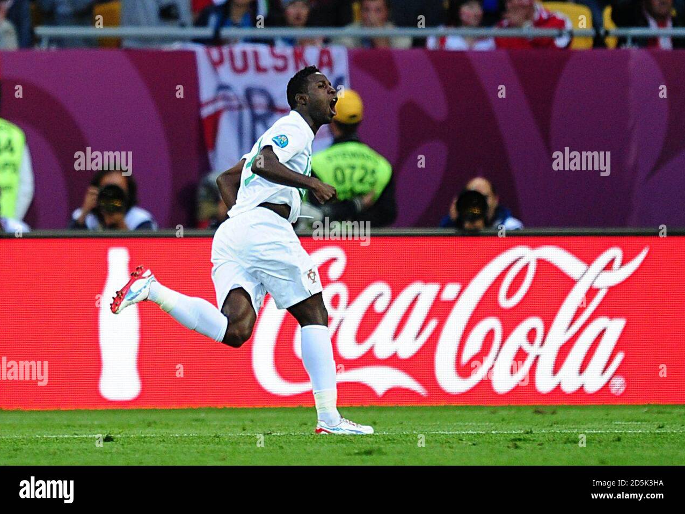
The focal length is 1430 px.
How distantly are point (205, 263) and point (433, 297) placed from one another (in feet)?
5.45

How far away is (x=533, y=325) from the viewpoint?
1027cm

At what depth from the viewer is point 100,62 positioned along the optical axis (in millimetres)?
12123

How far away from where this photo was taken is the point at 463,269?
33.8ft

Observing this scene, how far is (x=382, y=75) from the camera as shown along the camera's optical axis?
12391mm

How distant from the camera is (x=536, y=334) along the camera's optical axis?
10.3 meters

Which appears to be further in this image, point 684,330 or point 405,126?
point 405,126

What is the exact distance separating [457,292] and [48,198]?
3813 mm

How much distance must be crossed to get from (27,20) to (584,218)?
5541mm

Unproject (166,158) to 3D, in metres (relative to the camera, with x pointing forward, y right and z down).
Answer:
(12.16, -1.50, -0.84)

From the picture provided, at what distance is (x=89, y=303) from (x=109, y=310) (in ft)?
0.48

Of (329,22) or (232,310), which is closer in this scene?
(232,310)

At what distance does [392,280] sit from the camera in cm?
1029

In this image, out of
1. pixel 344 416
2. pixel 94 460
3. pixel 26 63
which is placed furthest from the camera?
pixel 26 63

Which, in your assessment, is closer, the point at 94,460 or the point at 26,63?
the point at 94,460

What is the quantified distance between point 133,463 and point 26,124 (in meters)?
5.70

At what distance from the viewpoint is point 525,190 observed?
12.5 meters

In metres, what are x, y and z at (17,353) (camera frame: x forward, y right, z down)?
(10.08, -2.30, 0.68)

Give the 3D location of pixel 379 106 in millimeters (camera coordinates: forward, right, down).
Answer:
(12383, 324, -1306)

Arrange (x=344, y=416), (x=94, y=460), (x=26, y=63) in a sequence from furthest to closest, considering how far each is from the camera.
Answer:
(x=26, y=63) → (x=344, y=416) → (x=94, y=460)

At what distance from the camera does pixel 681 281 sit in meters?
10.4

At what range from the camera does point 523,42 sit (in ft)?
43.5
